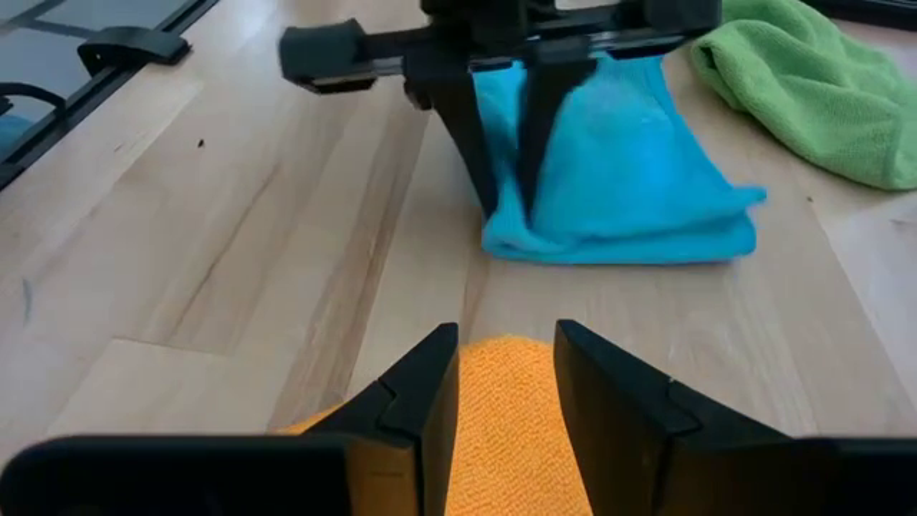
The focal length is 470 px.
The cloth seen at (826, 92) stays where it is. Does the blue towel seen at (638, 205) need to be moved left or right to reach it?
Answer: Right
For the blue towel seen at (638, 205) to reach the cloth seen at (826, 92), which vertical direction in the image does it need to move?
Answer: Up
